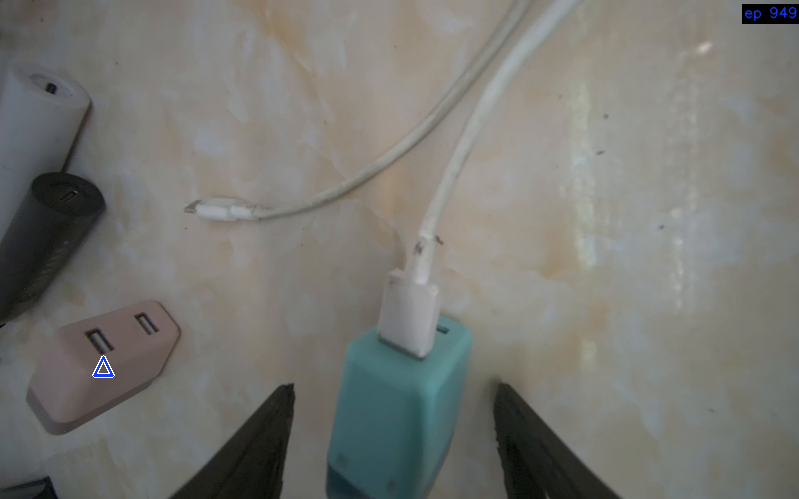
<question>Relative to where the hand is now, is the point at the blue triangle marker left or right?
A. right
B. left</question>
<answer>B. left</answer>
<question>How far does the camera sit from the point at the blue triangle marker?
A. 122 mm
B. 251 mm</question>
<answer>A. 122 mm</answer>
